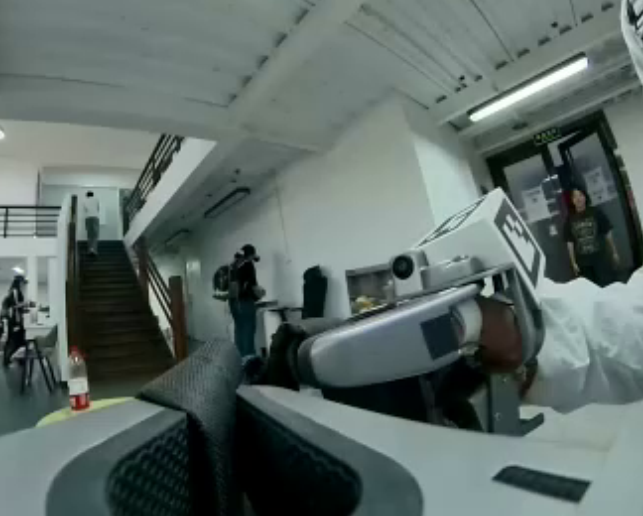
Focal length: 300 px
Determine whether the spot at pixel (247, 129) is positioned at a distance of less than 1.6m from the camera. No
What's the range from the camera to the spot at pixel (40, 28) (metres)? 0.93
I want to know how far the spot at pixel (342, 175) is from the spot at pixel (469, 135). I need it in metres. 2.17
I'd like the distance from the camera to the spot at pixel (354, 78). I need it in metres. 2.39
Distance of the spot at pixel (481, 86) from the lens (metres)? 2.75
Work out how far the spot at pixel (189, 253) is from the camera's viewpoint. I need it in metres. 5.47
Measure how much further back the spot at pixel (469, 135) is relative to the spot at pixel (342, 175). I need it in metres. 0.82
